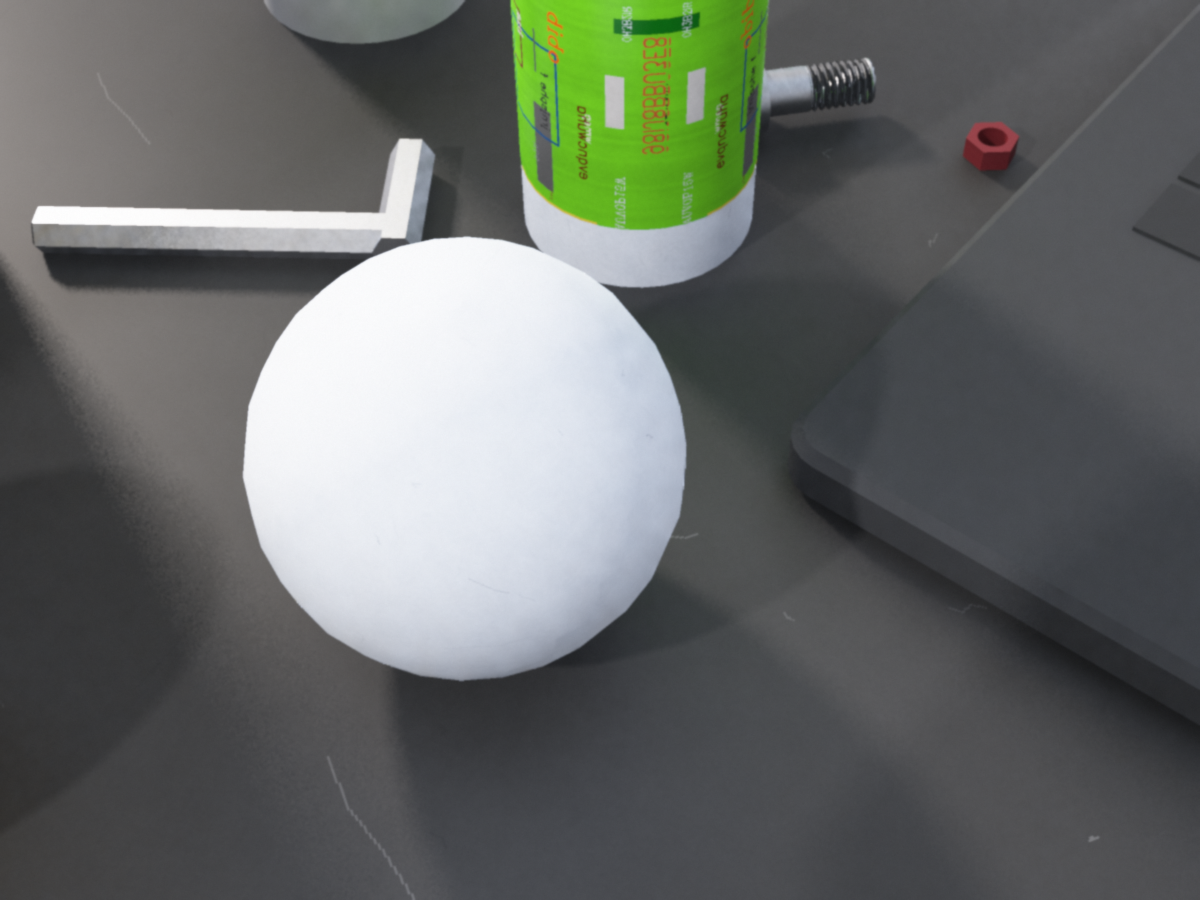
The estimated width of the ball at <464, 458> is 6.3 centimeters.
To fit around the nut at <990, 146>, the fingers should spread 1.0 centimeters.
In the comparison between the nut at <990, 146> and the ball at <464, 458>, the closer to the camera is the ball.
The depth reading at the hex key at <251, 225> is 32.6 centimeters.
